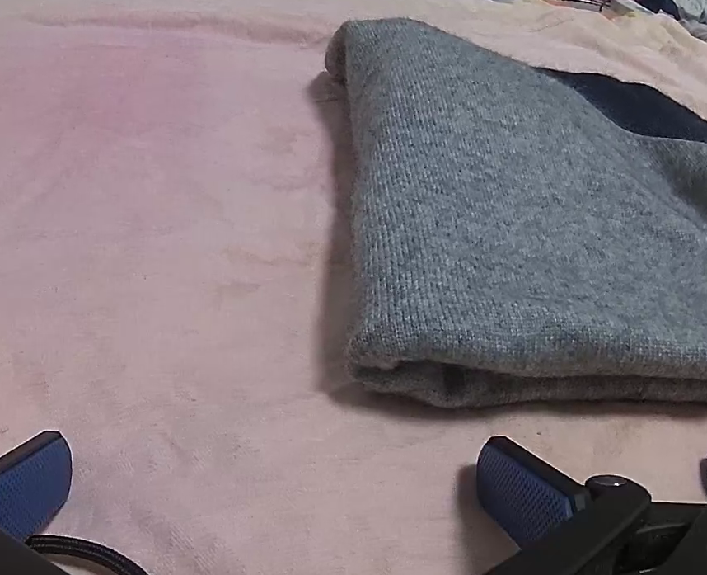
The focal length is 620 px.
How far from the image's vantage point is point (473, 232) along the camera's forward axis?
0.623 ft

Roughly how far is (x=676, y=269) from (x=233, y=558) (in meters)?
0.183

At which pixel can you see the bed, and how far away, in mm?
(36,238), 215 mm

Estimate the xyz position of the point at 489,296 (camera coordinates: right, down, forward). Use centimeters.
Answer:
(3.8, 0.2, 16.7)

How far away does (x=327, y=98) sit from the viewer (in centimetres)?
36.3

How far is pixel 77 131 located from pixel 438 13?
18.63 inches

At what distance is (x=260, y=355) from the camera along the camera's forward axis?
180 mm

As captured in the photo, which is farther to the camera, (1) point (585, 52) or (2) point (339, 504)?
(1) point (585, 52)

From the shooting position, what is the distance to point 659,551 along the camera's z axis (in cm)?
8.9

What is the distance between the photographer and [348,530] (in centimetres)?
13.7

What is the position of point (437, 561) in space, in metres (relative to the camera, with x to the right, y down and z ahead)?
(0.021, 0.063, 0.132)

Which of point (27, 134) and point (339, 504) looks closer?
point (339, 504)

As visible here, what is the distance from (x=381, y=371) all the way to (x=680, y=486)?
0.316 ft

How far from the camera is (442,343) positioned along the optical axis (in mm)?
153

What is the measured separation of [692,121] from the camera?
30.3 centimetres

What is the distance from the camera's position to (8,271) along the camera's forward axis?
0.197 meters

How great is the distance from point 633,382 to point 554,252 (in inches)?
1.97

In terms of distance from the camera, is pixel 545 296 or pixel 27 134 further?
pixel 27 134
